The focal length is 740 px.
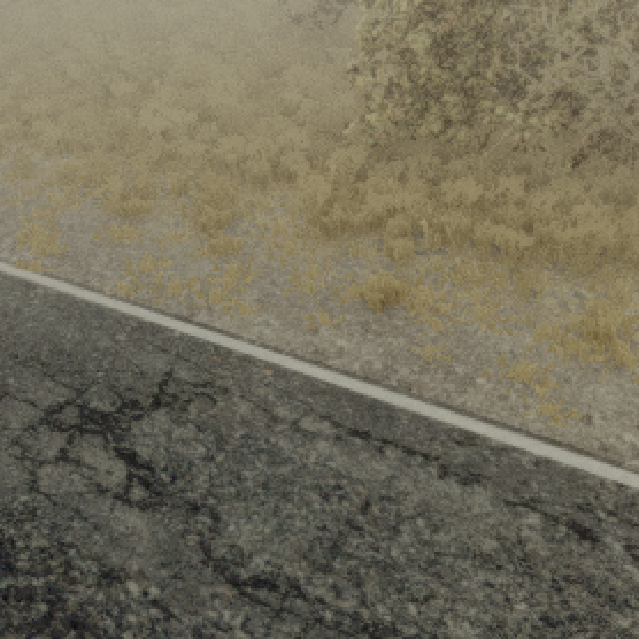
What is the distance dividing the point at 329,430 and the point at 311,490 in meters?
0.74

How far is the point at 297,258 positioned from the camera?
963cm

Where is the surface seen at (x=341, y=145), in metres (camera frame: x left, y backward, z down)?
(-0.31, -12.06, -2.85)

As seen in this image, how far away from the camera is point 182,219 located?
10.6 meters

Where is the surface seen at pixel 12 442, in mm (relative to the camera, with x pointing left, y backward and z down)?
(3001, -6915, 1192)

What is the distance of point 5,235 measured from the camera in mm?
10599

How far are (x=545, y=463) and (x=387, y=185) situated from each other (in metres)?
5.20

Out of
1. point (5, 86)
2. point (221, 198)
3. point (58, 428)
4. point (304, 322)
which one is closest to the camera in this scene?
point (58, 428)

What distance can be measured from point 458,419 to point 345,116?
6895 mm

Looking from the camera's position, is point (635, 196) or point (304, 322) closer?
point (304, 322)

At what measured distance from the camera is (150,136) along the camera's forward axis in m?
13.0

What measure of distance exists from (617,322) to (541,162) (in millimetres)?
3557

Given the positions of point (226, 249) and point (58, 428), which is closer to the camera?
point (58, 428)

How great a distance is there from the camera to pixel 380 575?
18.7 feet

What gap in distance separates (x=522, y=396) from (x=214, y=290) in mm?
3729

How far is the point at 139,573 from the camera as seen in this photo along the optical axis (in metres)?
5.74

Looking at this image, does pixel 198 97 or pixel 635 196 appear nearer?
pixel 635 196

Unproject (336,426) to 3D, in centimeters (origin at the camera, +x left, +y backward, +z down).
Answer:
(-13, -699, 100)

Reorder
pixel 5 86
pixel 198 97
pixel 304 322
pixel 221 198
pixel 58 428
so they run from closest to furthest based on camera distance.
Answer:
pixel 58 428 → pixel 304 322 → pixel 221 198 → pixel 198 97 → pixel 5 86

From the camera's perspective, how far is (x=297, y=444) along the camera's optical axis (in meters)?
6.80

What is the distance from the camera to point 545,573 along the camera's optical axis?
5691mm

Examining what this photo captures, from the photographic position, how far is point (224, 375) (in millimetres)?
7634

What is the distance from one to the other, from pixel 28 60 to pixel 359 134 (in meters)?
9.80
